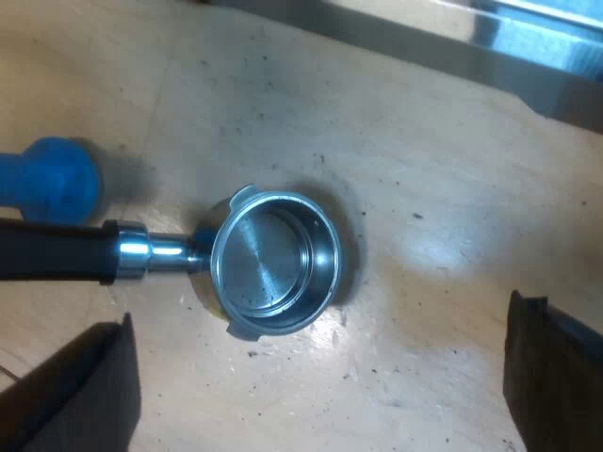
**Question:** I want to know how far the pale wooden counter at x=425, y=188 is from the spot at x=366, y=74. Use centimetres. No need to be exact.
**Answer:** around 6 cm

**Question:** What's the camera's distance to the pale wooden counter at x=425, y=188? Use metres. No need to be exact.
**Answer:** around 0.25 m

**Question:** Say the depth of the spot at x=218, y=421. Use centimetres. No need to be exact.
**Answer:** around 29 cm

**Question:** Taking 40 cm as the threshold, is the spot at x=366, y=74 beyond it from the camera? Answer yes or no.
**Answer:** no

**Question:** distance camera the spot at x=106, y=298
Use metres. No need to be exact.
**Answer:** around 0.31 m

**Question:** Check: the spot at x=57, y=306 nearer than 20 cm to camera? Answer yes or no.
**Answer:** no

